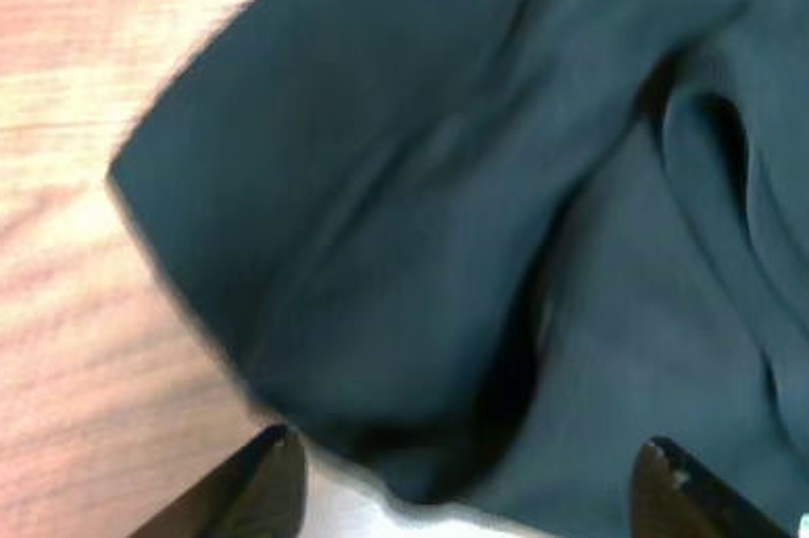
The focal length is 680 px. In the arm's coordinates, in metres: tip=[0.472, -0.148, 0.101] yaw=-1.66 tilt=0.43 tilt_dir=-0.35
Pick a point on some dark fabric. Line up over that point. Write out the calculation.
Dark fabric: pixel (641, 155)
Where the gripper would land: (431, 332)
Error right in the image ≈ 0.062 m
Error up in the image ≈ 0.050 m
Image right, in the arm's axes = (cos(yaw), sin(yaw)) = (cos(-1.66), sin(-1.66)) = (-0.089, -0.996)
Image up, in the arm's axes = (-sin(yaw), cos(yaw)) = (0.996, -0.089)
Move = error right * image right + error up * image up = 0.062 * (-0.089, -0.996) + 0.050 * (0.996, -0.089) = (0.044, -0.066) m
New position = tip + move = (0.472, -0.148) + (0.044, -0.066) = (0.516, -0.214) m
Distance to move = sqrt(0.044^2 + (-0.066)^2) = 0.079 m
Lined up already (within 0.02 m)? 0.079 >= 0.02, so no
